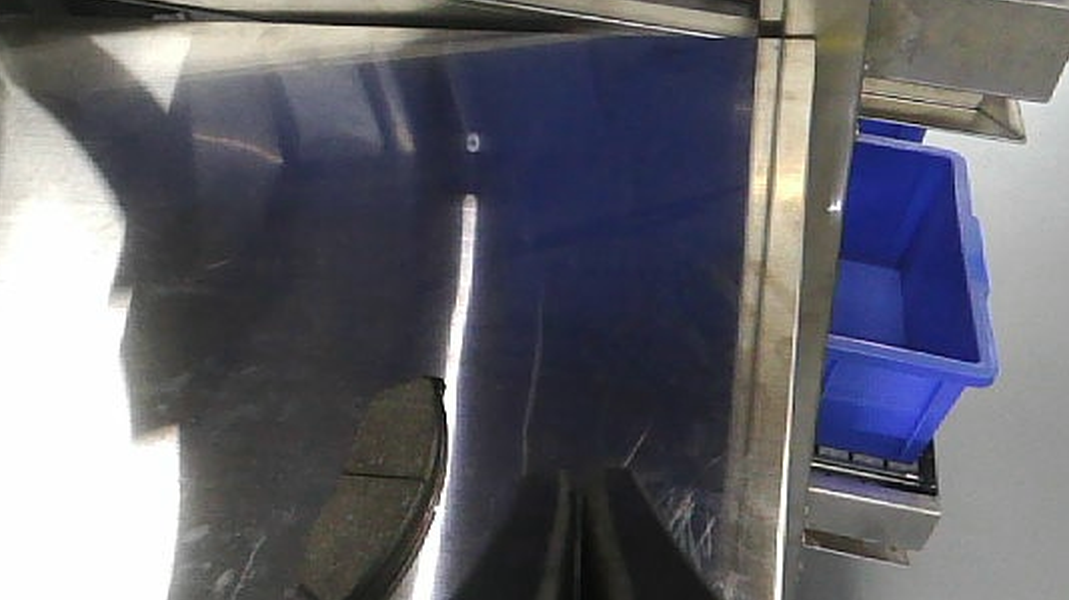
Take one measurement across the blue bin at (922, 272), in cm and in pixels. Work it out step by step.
Physical size: about 36.7 cm
Endpoints: (899, 458), (938, 150)
Apparent size = sqrt((938 - 899)^2 + (458 - 150)^2) = 310 px
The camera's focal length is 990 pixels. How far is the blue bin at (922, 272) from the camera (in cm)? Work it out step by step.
Distance from the camera = focal length * physical size / apparent size = 990 * 36.7 / 310 = 117.2 cm
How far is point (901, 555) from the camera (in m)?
1.061
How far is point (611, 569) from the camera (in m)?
0.093
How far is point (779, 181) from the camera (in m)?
0.498
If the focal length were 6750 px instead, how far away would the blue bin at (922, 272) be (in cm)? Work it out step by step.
Distance from the camera = focal length * physical size / apparent size = 6750 * 36.7 / 310 = 799.1 cm
